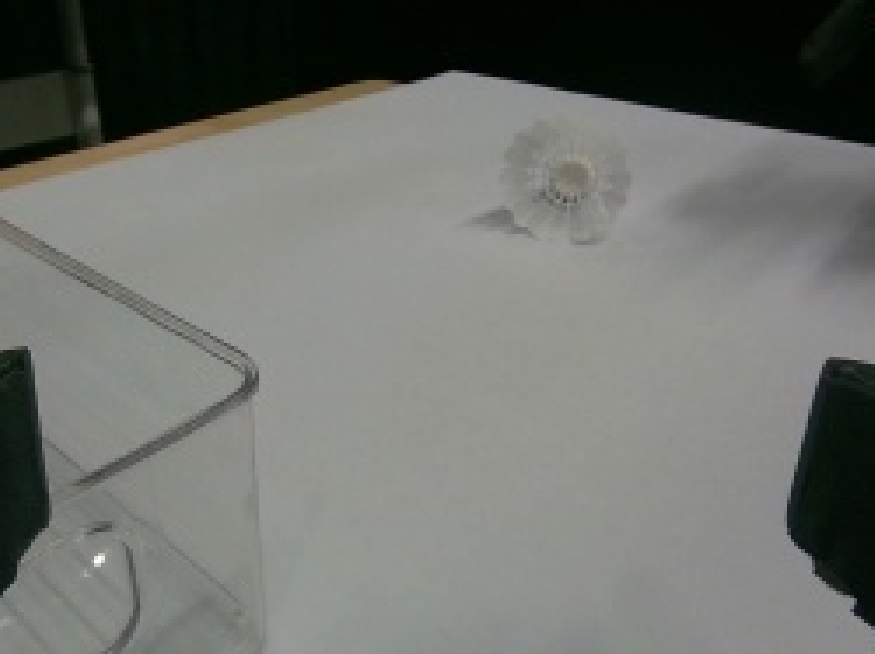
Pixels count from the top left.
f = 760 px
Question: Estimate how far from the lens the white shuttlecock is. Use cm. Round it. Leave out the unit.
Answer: 39

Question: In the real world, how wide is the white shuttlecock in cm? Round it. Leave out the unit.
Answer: 6

